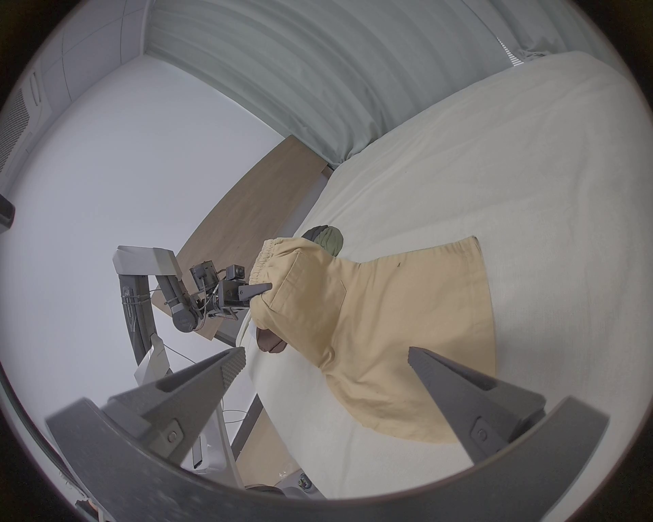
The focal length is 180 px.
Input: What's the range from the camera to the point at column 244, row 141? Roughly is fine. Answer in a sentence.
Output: The z-distance from the camera to the point at column 244, row 141 is 106 centimeters.
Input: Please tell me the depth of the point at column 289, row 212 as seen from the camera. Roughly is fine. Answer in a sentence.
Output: The estimated depth of the point at column 289, row 212 from the camera is 113 centimeters.
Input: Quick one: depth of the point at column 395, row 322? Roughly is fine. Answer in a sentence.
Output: The point at column 395, row 322 is at a depth of 25 centimeters.
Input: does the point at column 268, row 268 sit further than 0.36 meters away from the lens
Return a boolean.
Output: false
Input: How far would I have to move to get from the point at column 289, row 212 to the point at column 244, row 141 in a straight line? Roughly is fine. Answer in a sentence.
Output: The segment joining the point at column 289, row 212 and the point at column 244, row 141 has a length of 65 centimeters.
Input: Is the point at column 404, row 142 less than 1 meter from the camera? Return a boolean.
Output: true
